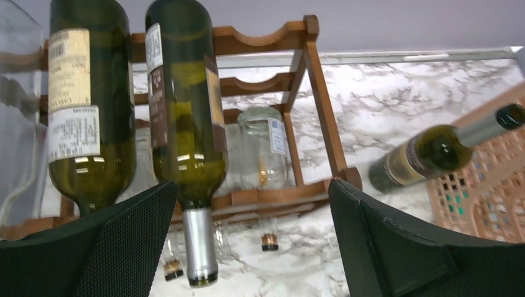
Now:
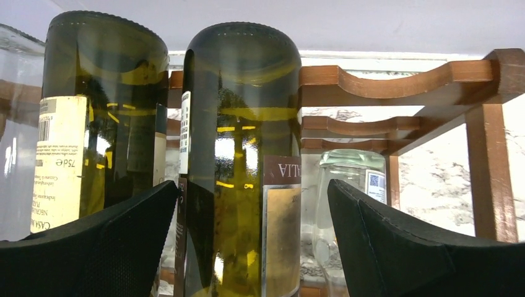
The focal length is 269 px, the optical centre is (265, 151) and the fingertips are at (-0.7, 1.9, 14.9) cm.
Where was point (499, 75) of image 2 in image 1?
[307, 26]
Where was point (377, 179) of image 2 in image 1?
[277, 124]
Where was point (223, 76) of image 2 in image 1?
[171, 36]
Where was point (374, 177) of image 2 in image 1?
[274, 123]
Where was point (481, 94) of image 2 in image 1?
[305, 37]
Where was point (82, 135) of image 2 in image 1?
[87, 51]
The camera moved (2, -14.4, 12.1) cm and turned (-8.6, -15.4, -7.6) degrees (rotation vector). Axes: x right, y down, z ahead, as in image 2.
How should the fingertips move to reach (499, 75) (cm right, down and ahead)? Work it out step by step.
Match in image 1: (307, 26)
Lens distortion: small
Without the rotation = (307, 26) rotated by (8.6, 15.4, 7.6) degrees = (417, -30)
Parallax in y = -30 - 75 = -105 px
Pixels from centre = -30 - 151 = -181 px
Depth = (focal length × move down - pixels from centre × move ahead) / parallax = (269 × (-14.4) - (-181) × 12.1) / (-105) = (-3873.6 - (-2190.1)) / (-105) = -1683.5 / (-105) = 16.0 cm
Right of the camera ≈ 14.1 cm
Down from the camera ≈ -4.6 cm
From the fingertips = (right, down, depth) - fingertips = (14.1, -4.6, 16.0) - (-0.7, 1.9, 14.9) = (14.8, -6.5, 1.1) cm
If I closed now, would that point be between the fingertips? no
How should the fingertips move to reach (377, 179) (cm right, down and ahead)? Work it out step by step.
Match in image 1: (277, 124)
Lens distortion: small
Without the rotation = (277, 124) rotated by (8.6, 15.4, 7.6) degrees = (360, 87)
Parallax in y = 87 - 179 = -92 px
Pixels from centre = 87 - 151 = -64 px
Depth = (focal length × move down - pixels from centre × move ahead) / parallax = (269 × (-14.4) - (-64) × 12.1) / (-92) = (-3873.6 - (-774.4)) / (-92) = -3099.2 / (-92) = 33.7 cm
Right of the camera = (x - centre x) × depth / focal length = (377 - 265) × 33.7 / 269 = 14.0 cm
Down from the camera = (y - centre y) × depth / focal length = (179 - 151) × 33.7 / 269 = 3.5 cm
From the fingertips = (right, down, depth) - fingertips = (14.0, 3.5, 33.7) - (-0.7, 1.9, 14.9) = (14.7, 1.6, 18.8) cm
If I closed now, would that point be between the fingertips? no
